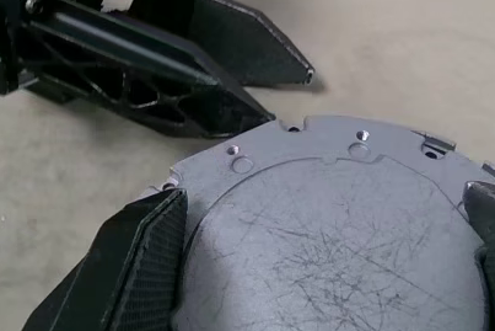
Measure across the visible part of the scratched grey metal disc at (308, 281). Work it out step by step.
Actual size ~ 5.4 cm
Opposite edges: (183, 281), (483, 283)
Size in pixels = sqrt((483 - 183)**2 + (283 - 281)**2) = 300 px
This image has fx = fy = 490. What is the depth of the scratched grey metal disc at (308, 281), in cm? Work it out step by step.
Depth = focal length * actual size / size in pixels = 490 * 5.4 / 300 = 8.8 cm
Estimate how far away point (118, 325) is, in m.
0.061
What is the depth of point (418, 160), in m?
0.109
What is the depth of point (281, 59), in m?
0.172
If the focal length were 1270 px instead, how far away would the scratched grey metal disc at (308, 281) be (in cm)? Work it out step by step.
Depth = focal length * actual size / size in pixels = 1270 * 5.4 / 300 = 22.9 cm
